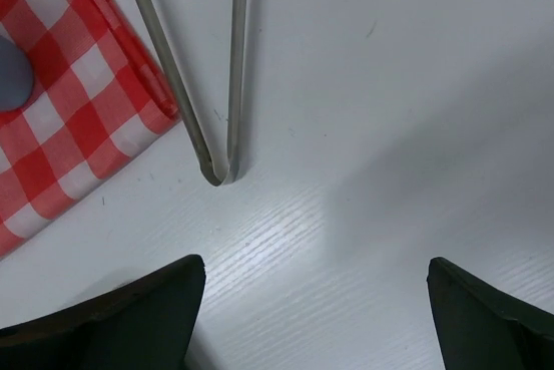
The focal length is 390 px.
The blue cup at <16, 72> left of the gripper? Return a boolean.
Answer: true
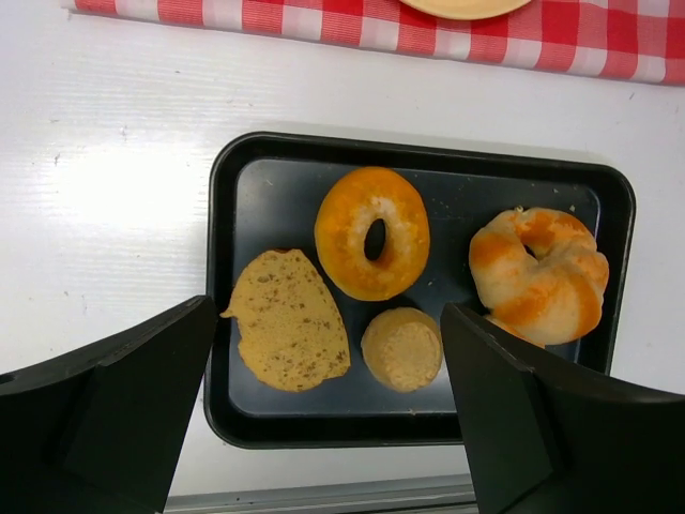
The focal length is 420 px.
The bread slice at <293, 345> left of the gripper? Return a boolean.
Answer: true
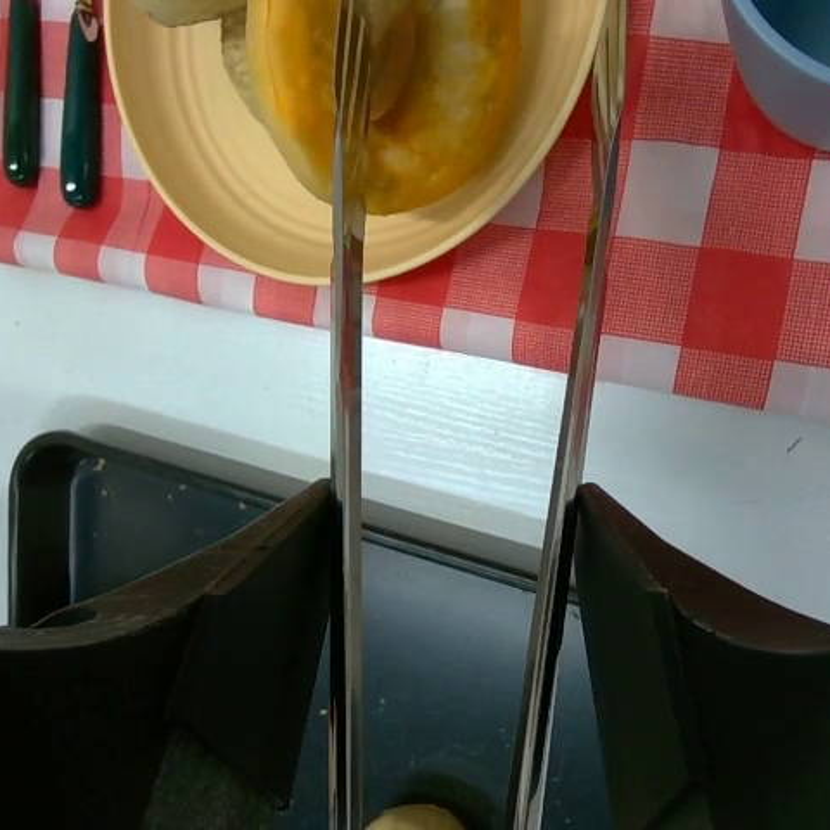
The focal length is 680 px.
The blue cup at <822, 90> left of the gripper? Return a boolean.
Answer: false
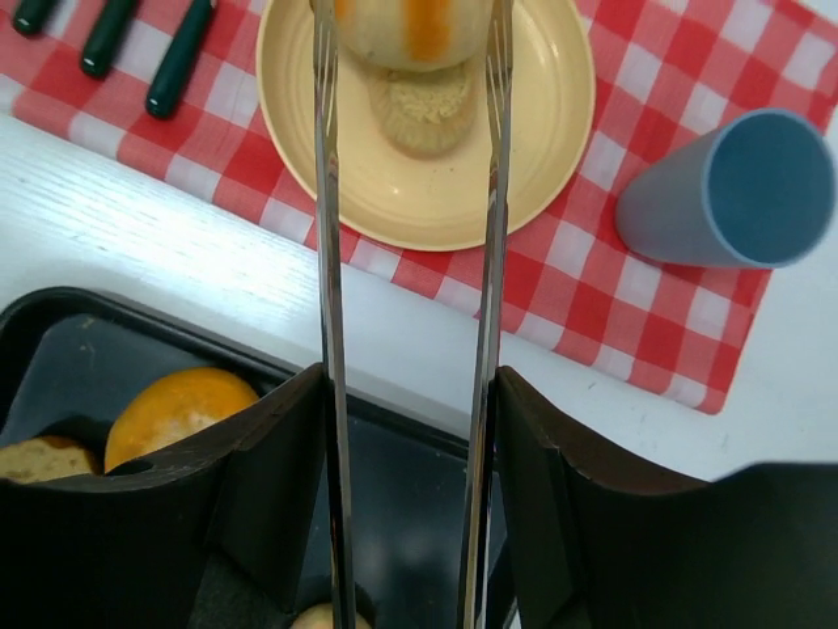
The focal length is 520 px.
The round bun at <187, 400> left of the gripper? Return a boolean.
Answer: true
